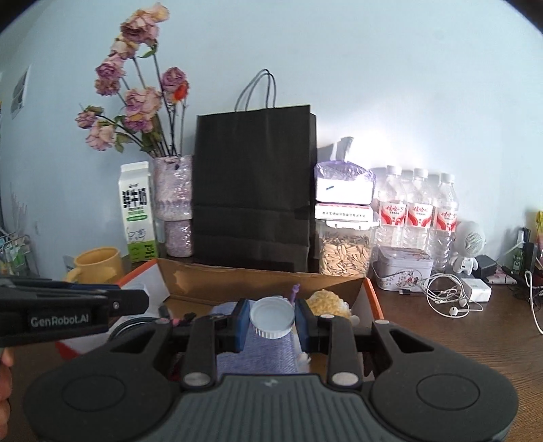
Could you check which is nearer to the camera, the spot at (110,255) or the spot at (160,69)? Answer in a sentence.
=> Looking at the spot at (110,255) and the spot at (160,69), what sits nearer the lens is the spot at (110,255).
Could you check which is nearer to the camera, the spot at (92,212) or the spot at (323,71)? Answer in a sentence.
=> Looking at the spot at (92,212) and the spot at (323,71), what sits nearer the lens is the spot at (323,71).
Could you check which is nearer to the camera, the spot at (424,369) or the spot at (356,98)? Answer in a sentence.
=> Looking at the spot at (424,369) and the spot at (356,98), what sits nearer the lens is the spot at (424,369).
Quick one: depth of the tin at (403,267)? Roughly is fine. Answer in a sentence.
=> The tin at (403,267) has a depth from the camera of 42 cm.
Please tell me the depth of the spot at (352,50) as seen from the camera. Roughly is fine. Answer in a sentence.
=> From the lens, the spot at (352,50) is about 42 cm away.
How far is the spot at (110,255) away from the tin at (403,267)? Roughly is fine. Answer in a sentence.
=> Measured in 3D, the distance from the spot at (110,255) to the tin at (403,267) is 55 cm.
